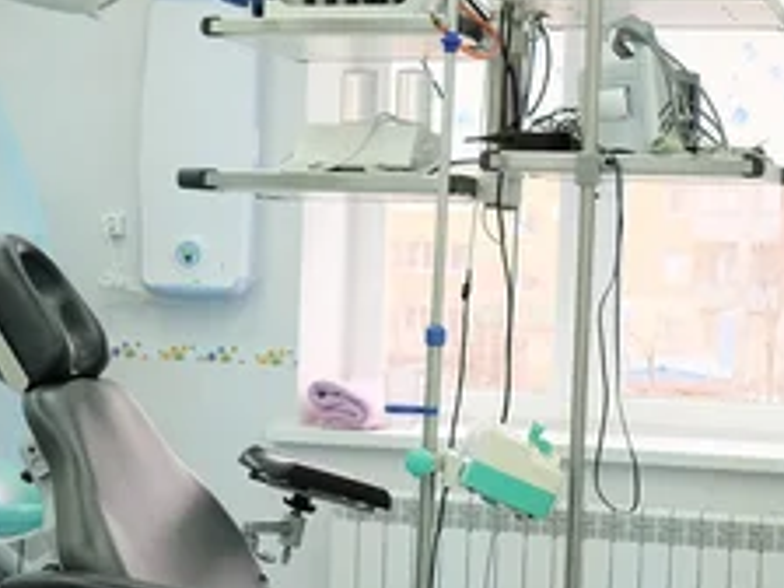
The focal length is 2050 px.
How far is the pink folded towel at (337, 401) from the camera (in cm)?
546.1
